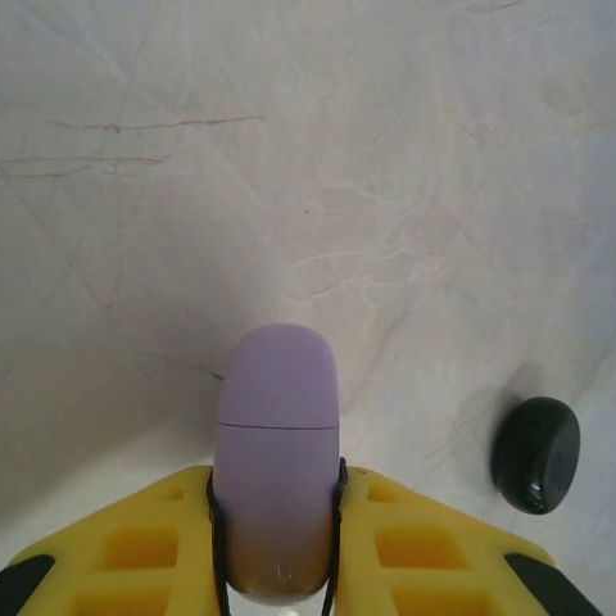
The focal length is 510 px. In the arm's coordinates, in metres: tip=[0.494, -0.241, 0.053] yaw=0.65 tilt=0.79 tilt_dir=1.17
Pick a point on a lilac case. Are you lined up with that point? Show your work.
Lilac case: pixel (279, 411)
Where the gripper would land if lowered straight down: (193, 456)
Gap right in the image ~ -0.008 m (as if seen from straight overhead; perspective puts the point's pixel right of the landing spot)
Gap up in the image ~ 0.020 m
Image right, in the arm's axes = (cos(yaw), sin(yaw)) = (cos(0.65), sin(0.65)) = (0.796, 0.605)
Image up, in the arm's axes = (-sin(yaw), cos(yaw)) = (-0.605, 0.796)
Move = gap right * image right + gap up * image up = -0.008 * (0.796, 0.605) + 0.020 * (-0.605, 0.796) = (-0.018, 0.011) m
New position = tip + move = (0.494, -0.241) + (-0.018, 0.011) = (0.476, -0.230) m
Distance to move = sqrt((-0.018)**2 + 0.011**2) = 0.021 m
Lined up (within 0.02 m)? 0.021 >= 0.02, so no
